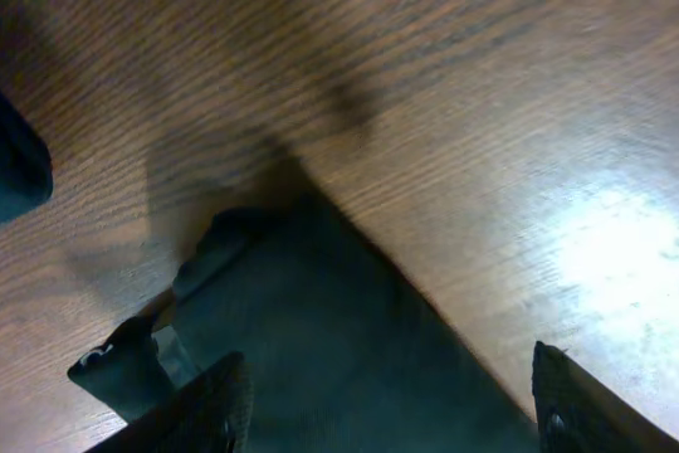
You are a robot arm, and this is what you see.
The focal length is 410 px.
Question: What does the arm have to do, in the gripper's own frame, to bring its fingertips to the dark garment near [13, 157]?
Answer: Left by 5.1 inches, up by 1.3 inches and forward by 2.8 inches

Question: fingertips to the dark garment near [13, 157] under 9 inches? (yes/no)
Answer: Yes

